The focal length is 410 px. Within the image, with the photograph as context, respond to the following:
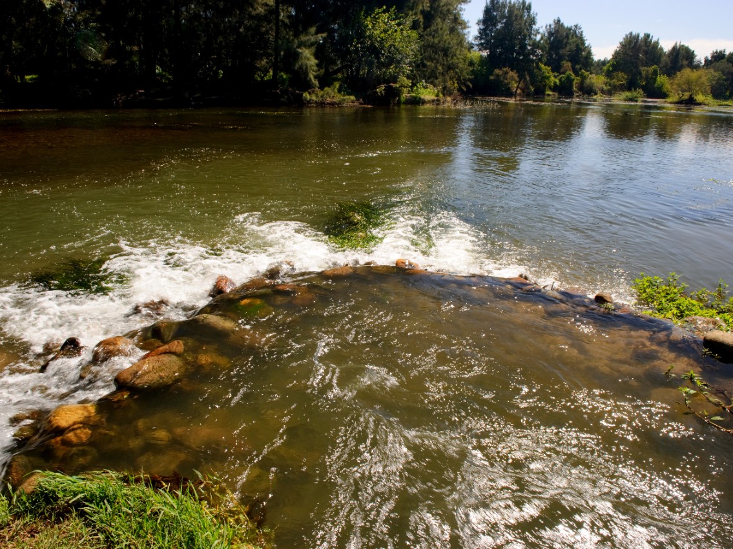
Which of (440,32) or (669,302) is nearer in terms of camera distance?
(669,302)

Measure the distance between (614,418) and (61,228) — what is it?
1260 centimetres

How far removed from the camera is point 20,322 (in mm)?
6899

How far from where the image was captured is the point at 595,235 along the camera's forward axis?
11.2 metres

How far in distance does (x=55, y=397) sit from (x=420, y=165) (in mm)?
16458

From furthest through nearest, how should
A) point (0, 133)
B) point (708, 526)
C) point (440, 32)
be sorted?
point (440, 32)
point (0, 133)
point (708, 526)

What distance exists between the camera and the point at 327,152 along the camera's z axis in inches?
827

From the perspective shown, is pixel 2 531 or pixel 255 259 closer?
pixel 2 531

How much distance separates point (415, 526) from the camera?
12.2 feet

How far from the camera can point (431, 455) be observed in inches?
174

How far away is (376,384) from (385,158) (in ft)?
54.0

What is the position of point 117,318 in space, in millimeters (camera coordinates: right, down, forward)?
(-4256, 750, 7135)

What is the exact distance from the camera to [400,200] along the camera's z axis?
13.9 metres

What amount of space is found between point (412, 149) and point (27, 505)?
862 inches

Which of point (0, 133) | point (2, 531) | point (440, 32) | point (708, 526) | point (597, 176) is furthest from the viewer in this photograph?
point (440, 32)

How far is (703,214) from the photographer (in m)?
13.0

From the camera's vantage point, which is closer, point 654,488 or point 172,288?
point 654,488

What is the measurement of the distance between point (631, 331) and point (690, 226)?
26.0 feet

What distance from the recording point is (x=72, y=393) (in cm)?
545

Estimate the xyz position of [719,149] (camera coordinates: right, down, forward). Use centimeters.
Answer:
(2275, -807, 2538)

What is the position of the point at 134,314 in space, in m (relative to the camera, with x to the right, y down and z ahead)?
(-4.03, 0.70, 7.25)

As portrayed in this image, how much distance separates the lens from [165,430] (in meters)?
4.73

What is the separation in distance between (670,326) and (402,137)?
22360 millimetres
